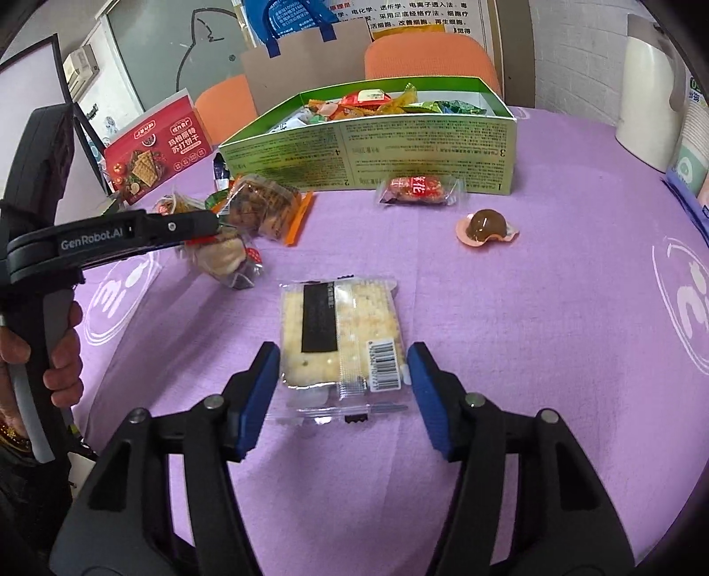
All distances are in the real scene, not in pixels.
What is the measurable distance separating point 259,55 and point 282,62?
3.53 inches

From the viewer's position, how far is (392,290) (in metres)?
0.158

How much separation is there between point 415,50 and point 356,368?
2.464 ft

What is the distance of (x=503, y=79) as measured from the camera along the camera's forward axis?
67.6 cm

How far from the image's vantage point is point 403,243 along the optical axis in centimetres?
18.2

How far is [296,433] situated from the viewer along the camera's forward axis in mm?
117

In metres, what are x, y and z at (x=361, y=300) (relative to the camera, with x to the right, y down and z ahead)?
(0.010, 0.011, 0.138)

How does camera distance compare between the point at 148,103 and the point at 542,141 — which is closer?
the point at 542,141

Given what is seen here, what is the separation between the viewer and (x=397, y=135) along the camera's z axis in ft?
0.608

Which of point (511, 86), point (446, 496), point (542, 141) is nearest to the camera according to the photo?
point (446, 496)

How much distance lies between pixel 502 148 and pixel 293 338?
7.66 inches

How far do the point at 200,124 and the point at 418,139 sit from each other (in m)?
0.491

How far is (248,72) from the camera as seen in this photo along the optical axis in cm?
65.8

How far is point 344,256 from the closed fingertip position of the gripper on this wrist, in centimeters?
7.8

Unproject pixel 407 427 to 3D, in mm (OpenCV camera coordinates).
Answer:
(30, 67, 108)

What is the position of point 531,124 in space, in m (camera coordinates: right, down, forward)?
(0.279, -0.228, 0.281)

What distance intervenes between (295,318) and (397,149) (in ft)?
0.499

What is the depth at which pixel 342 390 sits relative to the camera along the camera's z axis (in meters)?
0.112

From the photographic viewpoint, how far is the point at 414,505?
0.271 feet

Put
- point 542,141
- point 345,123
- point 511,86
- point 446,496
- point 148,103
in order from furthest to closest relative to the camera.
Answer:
point 148,103 → point 511,86 → point 542,141 → point 345,123 → point 446,496

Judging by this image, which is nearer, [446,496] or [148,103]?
[446,496]

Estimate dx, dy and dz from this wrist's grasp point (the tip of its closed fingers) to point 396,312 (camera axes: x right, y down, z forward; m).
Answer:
(0.029, -0.018, 0.020)

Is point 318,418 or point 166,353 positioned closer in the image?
point 318,418

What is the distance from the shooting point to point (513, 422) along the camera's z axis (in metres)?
0.063

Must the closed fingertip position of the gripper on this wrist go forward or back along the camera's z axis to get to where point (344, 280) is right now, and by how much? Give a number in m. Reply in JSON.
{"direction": "forward", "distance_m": 0.019}

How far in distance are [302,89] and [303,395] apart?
0.874m

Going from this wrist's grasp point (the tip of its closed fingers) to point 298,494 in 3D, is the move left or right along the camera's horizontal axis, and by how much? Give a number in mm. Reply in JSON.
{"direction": "left", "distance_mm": 22}
